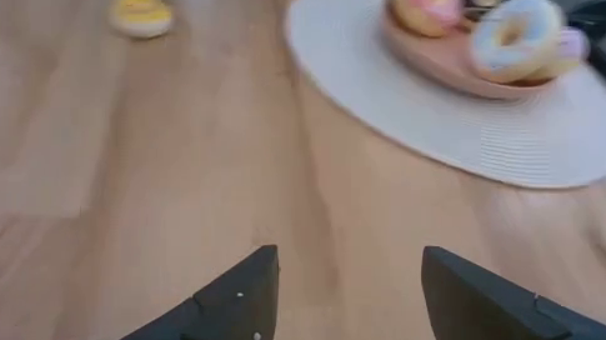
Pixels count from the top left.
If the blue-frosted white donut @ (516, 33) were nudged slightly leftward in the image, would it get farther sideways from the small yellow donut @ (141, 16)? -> no
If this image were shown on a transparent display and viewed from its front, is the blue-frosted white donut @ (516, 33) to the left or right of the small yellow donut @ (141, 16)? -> right
